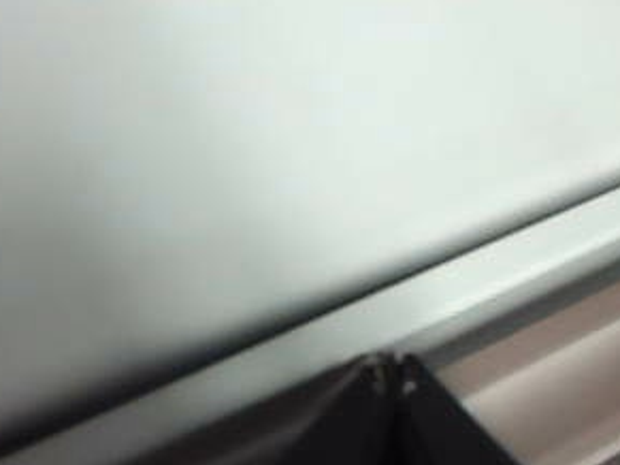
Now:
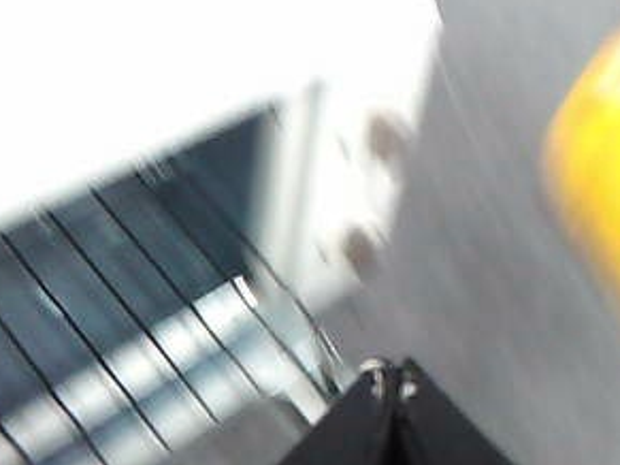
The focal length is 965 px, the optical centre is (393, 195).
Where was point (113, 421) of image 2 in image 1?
hidden
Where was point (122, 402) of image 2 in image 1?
hidden
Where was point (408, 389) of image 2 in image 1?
on the gripper
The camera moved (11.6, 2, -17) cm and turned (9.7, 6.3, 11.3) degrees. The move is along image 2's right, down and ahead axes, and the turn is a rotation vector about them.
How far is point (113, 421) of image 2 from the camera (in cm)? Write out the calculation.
In image 1: hidden, so can't triangulate
Estimated depth ≈ 44.6 cm
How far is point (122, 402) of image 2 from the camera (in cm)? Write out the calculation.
In image 1: hidden, so can't triangulate
Estimated depth ≈ 44.3 cm
